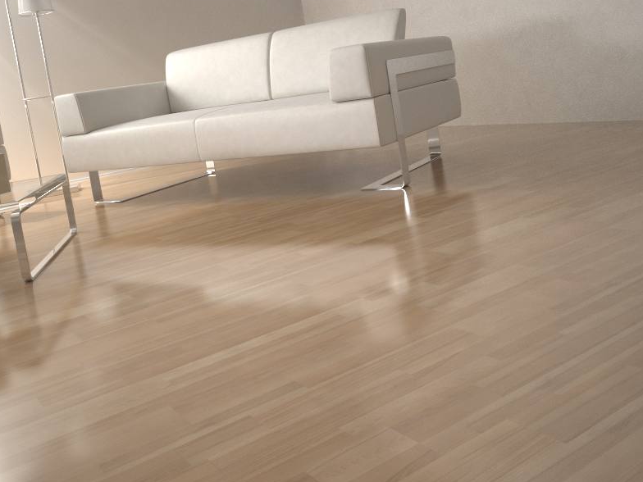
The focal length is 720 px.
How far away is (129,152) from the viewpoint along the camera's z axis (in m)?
3.32

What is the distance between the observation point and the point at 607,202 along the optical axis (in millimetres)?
2094

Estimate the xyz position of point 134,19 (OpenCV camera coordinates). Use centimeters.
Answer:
(-138, -162, 510)

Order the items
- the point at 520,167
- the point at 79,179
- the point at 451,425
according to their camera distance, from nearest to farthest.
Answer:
the point at 451,425, the point at 520,167, the point at 79,179

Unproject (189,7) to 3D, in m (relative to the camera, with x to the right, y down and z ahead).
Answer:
(-1.01, -1.78, 5.33)

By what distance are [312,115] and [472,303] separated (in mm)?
1472

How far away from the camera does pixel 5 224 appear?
11.5 ft

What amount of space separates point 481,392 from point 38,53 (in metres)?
4.52

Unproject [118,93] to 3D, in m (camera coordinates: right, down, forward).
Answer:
(-1.05, -0.76, 3.63)

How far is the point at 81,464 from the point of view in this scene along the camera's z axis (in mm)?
1083

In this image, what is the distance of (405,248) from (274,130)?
1120 millimetres

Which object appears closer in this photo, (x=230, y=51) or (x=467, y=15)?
(x=230, y=51)

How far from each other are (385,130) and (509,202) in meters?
0.61

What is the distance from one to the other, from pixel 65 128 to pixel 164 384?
2.54 m

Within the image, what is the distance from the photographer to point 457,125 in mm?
4762

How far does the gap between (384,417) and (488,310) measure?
43 cm

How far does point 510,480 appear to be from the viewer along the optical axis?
34.8 inches

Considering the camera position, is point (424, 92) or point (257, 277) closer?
point (257, 277)

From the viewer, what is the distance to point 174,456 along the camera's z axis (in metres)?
1.06

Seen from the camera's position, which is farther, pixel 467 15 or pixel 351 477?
pixel 467 15

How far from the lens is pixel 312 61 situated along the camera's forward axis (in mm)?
3402

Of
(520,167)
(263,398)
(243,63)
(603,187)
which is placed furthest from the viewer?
(243,63)

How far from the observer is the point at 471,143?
377 centimetres
